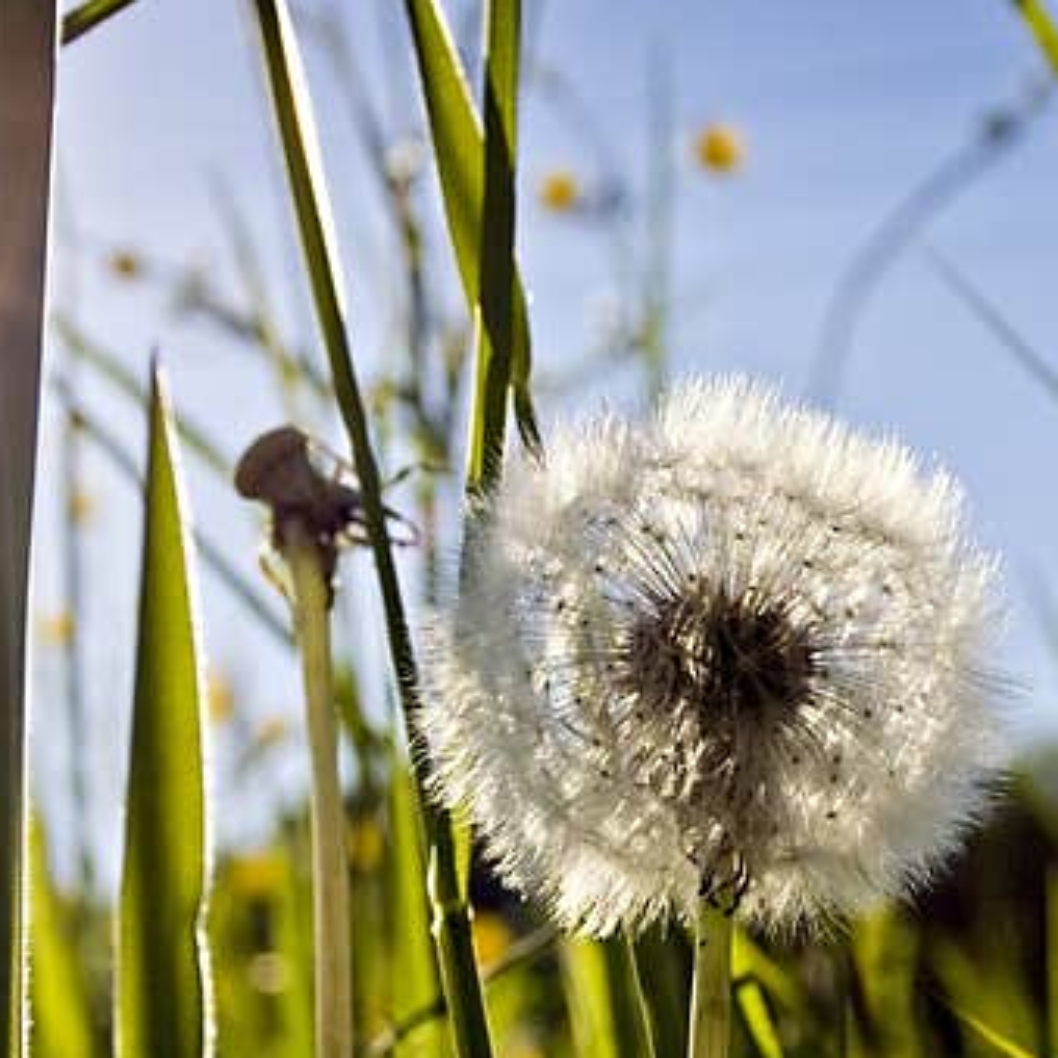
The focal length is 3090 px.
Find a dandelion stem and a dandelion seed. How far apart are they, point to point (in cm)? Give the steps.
Dandelion stem: pixel (335, 1037), depth ≈ 25.4 cm
Dandelion seed: pixel (716, 666), depth ≈ 26.4 cm
Gap across the image ≈ 4.4 cm
Depth gap = 26.4 - 25.4 = 1.0 cm
Straight-line distance = √(gap across the image² + depth gap²) = √(4.4² + 1.0²) = 4.5 cm
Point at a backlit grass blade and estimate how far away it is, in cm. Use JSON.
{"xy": [157, 972], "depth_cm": 23.2}
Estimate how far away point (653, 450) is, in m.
0.258
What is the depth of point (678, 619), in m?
0.266
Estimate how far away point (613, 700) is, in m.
0.264
